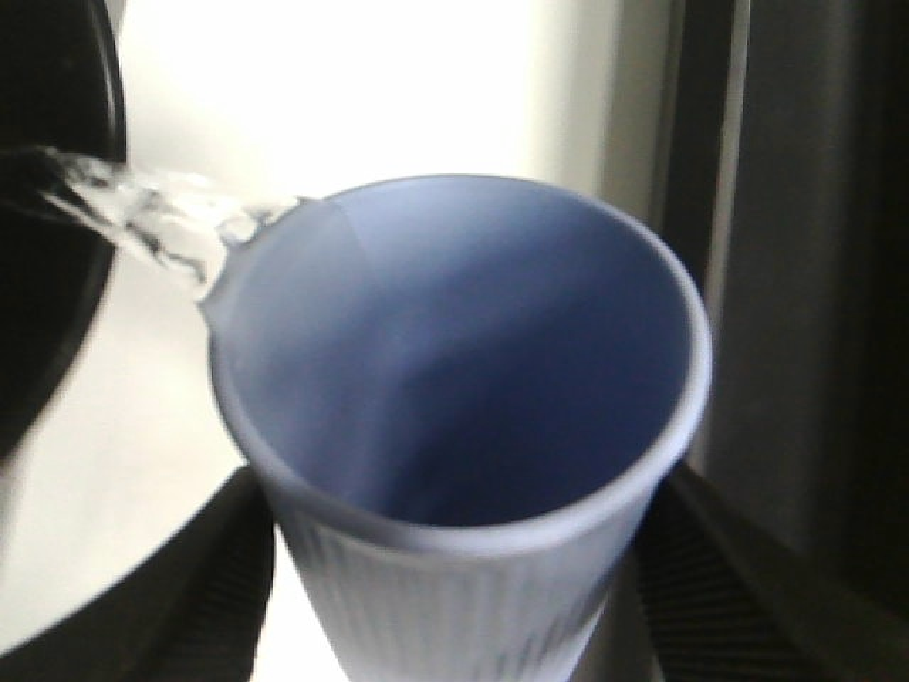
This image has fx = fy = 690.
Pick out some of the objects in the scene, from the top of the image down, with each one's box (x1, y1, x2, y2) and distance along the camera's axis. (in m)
- black round object: [0, 0, 126, 459]; 0.191 m
- clear plastic piece: [41, 148, 301, 301]; 0.154 m

